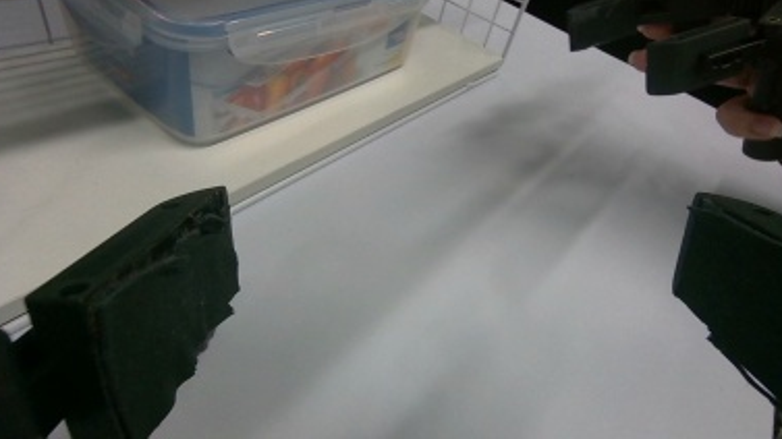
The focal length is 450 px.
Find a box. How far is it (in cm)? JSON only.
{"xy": [233, 25], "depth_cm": 18.8}
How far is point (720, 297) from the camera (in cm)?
7.6
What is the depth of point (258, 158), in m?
0.230
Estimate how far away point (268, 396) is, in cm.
16.1
